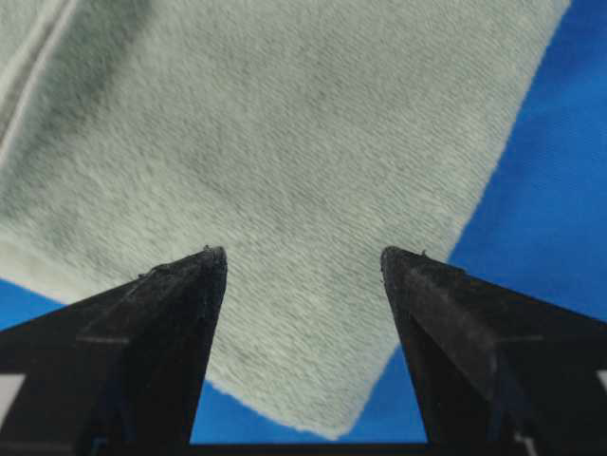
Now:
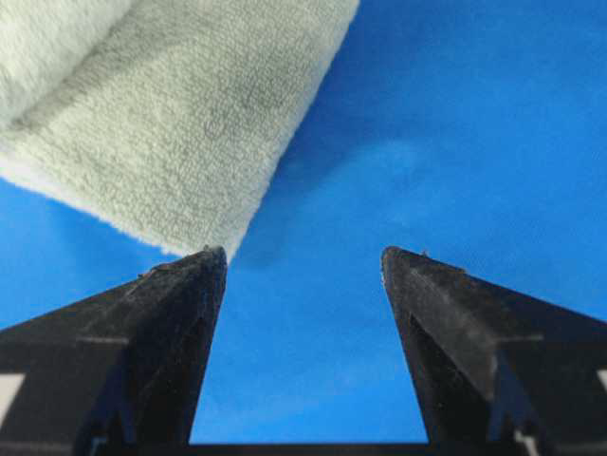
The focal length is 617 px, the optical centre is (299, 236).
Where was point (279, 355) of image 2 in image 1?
out of view
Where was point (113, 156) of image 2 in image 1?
[257, 347]
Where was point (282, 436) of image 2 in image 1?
out of view
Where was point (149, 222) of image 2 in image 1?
[290, 409]
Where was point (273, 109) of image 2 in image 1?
hidden
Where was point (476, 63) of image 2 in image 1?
[590, 223]
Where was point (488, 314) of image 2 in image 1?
on the gripper
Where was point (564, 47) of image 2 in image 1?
out of view
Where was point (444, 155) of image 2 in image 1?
hidden
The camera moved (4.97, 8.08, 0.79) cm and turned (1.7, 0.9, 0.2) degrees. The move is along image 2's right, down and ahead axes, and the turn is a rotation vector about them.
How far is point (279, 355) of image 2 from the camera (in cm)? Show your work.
In image 1: out of view, so can't triangulate
Depth by eye ≈ 27.9 cm
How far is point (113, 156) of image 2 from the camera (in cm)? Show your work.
In image 1: (257, 347)
Lens distortion: small
Without the rotation = (257, 347) rotated by (-1.7, -0.9, -0.2) degrees = (247, 366)
Disparity in y = 366 - 156 = 210 px
Pixels from centre = 366 - 236 = 130 px
Depth = (focal length × move down - pixels from centre × move ahead) / disparity = (617 × 8.08 - 130 × 0.79) / 210 = (4985.36 - 102.7) / 210 = 4882.66 / 210 = 23.3 cm
